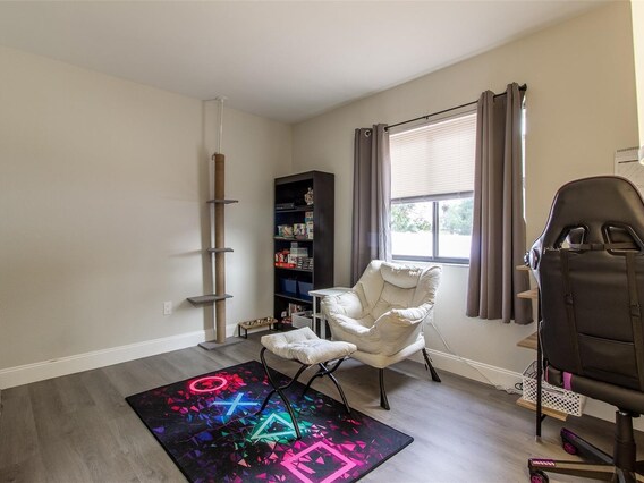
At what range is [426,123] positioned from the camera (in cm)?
298

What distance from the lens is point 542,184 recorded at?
2.36 metres

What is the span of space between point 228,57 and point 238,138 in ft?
4.09

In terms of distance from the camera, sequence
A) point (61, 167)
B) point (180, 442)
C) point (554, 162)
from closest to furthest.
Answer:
point (180, 442), point (554, 162), point (61, 167)

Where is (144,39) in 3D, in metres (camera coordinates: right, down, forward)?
(-1.29, -1.47, 2.48)

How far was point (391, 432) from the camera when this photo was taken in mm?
1954

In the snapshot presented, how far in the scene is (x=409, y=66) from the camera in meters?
2.85

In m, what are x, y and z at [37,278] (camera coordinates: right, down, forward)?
(-2.24, 0.29, 2.71)

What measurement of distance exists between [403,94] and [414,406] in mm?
2639

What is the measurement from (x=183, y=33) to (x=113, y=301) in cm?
229

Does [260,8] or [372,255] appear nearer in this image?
[260,8]

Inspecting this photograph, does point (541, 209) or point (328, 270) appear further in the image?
point (328, 270)

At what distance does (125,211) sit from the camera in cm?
314

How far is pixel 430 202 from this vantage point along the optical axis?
3.03 meters

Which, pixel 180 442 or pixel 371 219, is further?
pixel 371 219

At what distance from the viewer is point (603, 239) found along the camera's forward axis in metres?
1.19

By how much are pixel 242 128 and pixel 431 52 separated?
87.1 inches

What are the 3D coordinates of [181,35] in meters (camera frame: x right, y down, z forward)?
(-0.99, -1.46, 2.43)

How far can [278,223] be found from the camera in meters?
4.38

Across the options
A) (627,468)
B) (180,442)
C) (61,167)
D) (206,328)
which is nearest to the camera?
(627,468)

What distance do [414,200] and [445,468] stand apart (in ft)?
6.87

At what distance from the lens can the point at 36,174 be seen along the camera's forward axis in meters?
2.71

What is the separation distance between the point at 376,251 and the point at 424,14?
1910 millimetres
